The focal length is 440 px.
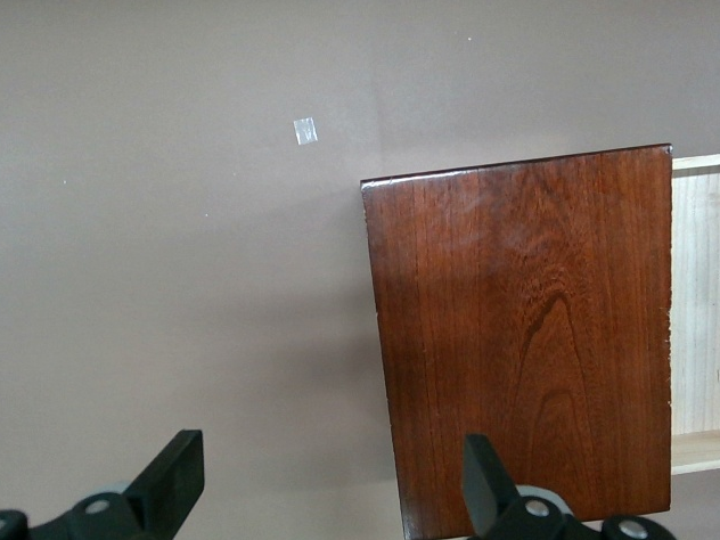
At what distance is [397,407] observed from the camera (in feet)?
1.285

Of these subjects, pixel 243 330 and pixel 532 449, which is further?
pixel 243 330

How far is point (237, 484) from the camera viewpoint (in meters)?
0.632

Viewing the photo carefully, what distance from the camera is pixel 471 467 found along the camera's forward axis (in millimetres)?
139

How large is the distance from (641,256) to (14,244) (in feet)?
2.361

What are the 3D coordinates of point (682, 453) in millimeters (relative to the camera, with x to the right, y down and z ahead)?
(350, 200, 470)

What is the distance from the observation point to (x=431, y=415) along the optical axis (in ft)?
1.289

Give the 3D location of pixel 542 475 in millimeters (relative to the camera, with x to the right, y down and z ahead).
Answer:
(170, 191, 403)

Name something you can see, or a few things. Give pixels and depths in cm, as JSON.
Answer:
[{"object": "pale drawer", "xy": [697, 328], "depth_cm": 48.4}]

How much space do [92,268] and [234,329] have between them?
201 millimetres

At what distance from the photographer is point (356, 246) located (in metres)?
0.579

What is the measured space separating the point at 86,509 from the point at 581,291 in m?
0.374

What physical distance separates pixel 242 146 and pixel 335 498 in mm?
508

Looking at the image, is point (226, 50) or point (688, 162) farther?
point (226, 50)

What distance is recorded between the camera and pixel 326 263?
1.909ft

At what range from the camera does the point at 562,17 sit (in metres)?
0.536

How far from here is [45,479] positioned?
2.057 ft
